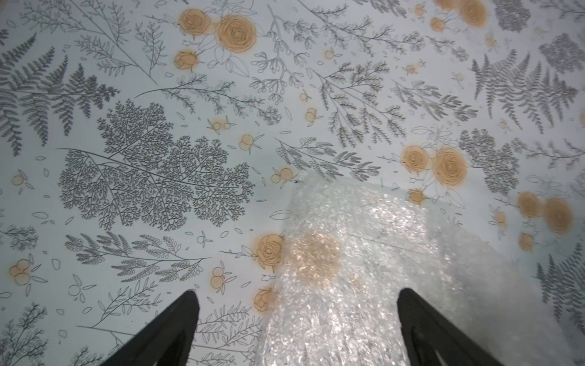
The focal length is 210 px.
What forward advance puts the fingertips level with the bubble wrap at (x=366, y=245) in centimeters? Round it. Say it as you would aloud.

nine centimetres

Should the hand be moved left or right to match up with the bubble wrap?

right

